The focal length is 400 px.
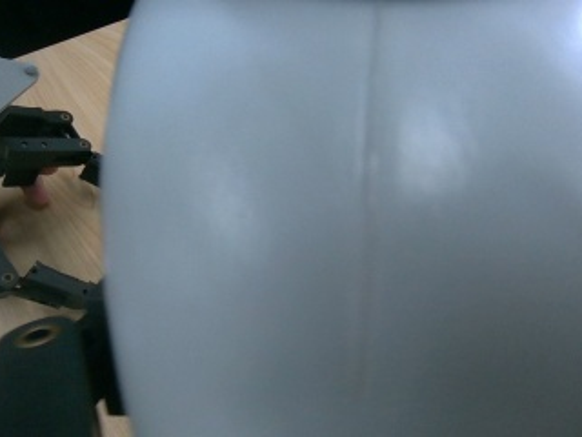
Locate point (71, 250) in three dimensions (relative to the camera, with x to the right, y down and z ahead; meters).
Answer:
(-0.147, 0.021, 0.272)

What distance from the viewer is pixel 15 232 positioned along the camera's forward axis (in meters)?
0.28

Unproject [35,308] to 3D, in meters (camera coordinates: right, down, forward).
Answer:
(-0.155, 0.055, 0.247)

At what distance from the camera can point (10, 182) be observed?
0.26 meters

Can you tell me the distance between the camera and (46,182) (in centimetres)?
31.3

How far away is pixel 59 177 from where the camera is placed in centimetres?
31.5

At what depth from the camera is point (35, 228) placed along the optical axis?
0.28 metres

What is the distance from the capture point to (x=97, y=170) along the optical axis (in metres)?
0.27

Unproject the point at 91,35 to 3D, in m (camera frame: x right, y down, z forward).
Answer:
(-0.225, -0.207, 0.455)

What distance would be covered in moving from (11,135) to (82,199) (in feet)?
0.23

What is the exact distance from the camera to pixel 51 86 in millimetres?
396

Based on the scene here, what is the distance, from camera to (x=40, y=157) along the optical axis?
0.814 ft

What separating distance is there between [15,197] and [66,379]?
11.60 inches

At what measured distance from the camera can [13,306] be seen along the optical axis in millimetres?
249

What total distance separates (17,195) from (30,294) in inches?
4.90

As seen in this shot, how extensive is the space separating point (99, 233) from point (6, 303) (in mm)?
66
